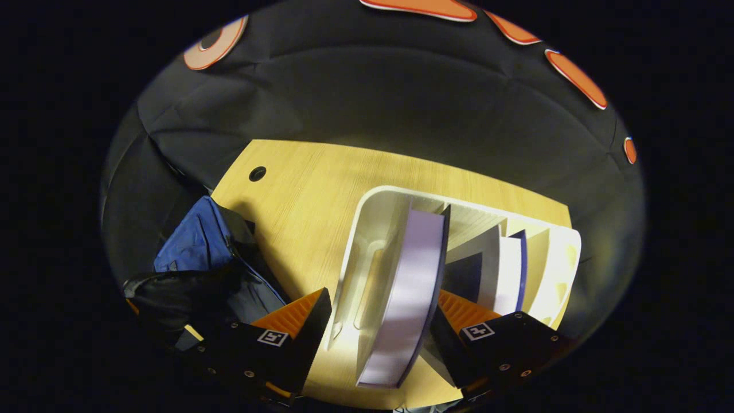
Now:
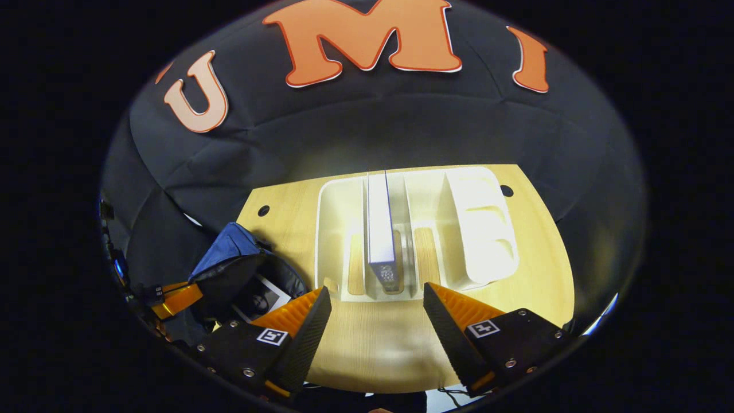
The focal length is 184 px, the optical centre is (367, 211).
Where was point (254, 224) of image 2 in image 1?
[241, 193]
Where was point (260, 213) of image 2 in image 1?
[253, 176]
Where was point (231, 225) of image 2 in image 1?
[205, 201]
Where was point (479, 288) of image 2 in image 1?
hidden
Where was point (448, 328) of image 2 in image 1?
on the gripper
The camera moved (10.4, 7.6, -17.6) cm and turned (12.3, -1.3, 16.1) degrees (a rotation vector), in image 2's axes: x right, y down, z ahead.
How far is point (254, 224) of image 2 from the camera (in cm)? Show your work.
Match in image 1: (241, 193)
Lens distortion: too large to triangulate
Depth by eye ≈ 56.4 cm
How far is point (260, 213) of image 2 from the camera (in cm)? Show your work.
Match in image 1: (253, 176)
Lens distortion: too large to triangulate
Depth by eye ≈ 59.2 cm
